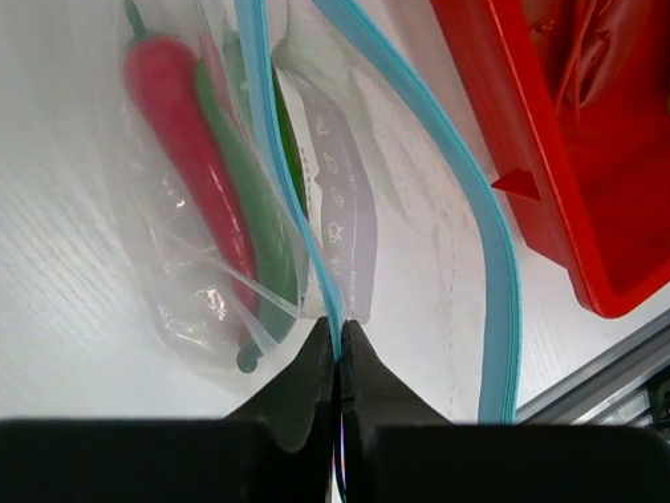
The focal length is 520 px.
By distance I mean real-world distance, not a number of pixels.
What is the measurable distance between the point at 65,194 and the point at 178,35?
0.296 feet

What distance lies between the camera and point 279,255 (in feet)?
0.923

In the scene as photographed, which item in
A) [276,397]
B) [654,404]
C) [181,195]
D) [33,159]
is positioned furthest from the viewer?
[654,404]

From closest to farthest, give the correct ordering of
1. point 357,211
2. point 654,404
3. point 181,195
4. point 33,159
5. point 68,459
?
point 68,459
point 33,159
point 181,195
point 357,211
point 654,404

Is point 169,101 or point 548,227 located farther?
point 548,227

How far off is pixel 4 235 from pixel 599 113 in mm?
332

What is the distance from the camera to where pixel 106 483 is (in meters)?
0.031

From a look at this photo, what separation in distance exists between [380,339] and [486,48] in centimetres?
17.7

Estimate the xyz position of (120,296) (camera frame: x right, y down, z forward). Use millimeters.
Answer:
(-109, 23, 264)

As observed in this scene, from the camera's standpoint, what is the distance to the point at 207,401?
29.6cm

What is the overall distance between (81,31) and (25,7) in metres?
0.021

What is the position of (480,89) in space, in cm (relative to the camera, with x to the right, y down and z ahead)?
(7.5, -8.4, 26.6)

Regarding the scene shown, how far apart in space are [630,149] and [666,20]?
0.077 metres

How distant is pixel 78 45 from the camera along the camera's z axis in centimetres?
22.7

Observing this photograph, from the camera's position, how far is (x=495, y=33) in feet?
0.669

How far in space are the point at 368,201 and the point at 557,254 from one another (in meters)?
0.111

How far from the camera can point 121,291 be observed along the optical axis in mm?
263

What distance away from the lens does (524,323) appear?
0.352 m

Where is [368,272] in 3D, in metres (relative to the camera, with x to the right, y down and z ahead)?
(0.020, 0.012, 0.303)

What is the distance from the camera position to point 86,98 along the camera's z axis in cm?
23.4

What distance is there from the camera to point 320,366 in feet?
0.337

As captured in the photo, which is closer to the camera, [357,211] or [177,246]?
[177,246]
